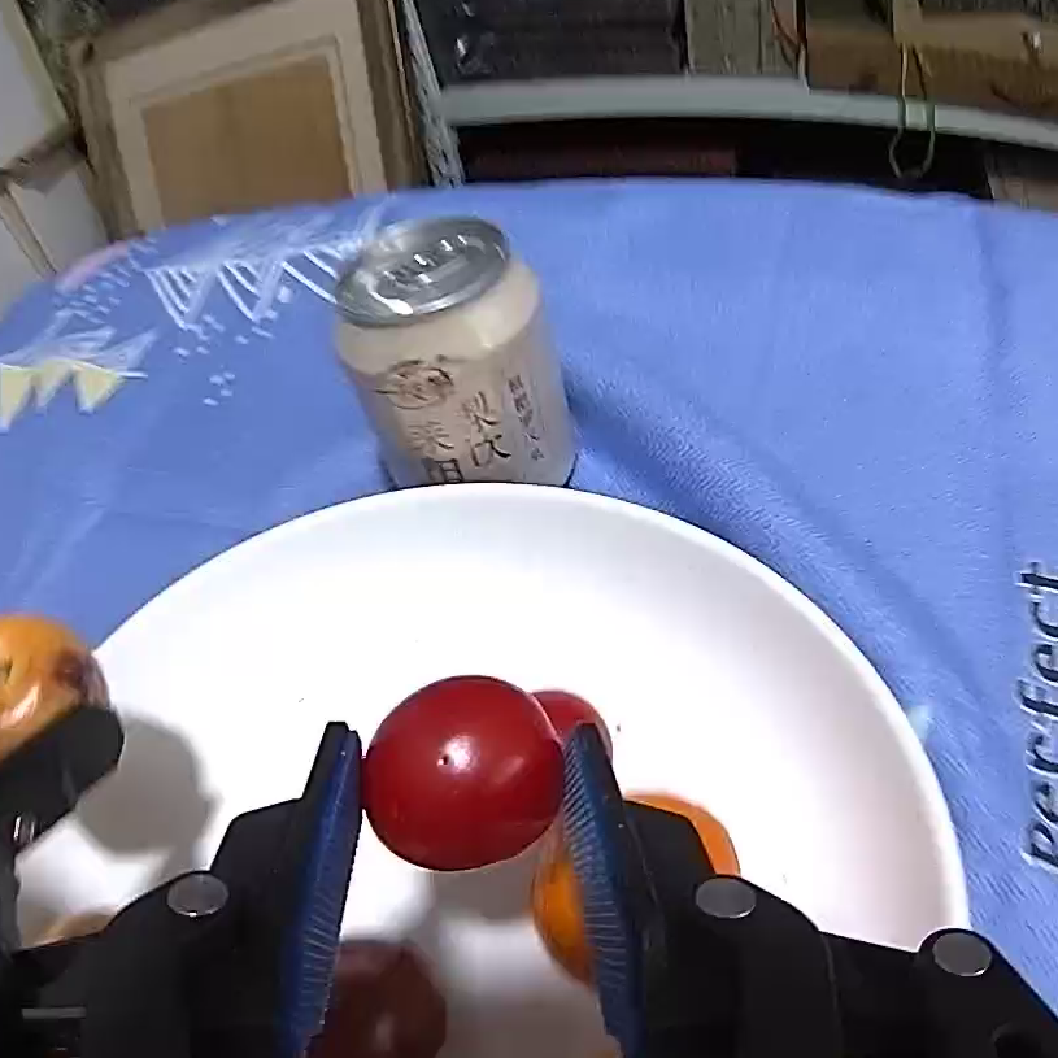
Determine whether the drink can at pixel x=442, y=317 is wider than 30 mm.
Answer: Yes
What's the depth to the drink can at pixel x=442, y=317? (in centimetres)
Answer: It's 21 cm away.
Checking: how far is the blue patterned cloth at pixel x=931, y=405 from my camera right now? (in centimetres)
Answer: It's about 25 cm away.
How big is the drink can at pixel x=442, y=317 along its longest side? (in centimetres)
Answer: It comes to about 8 cm.
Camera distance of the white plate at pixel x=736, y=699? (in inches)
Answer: Looks like 7 in.
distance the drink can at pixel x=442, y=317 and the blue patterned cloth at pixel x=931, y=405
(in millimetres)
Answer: Close to 177 mm.
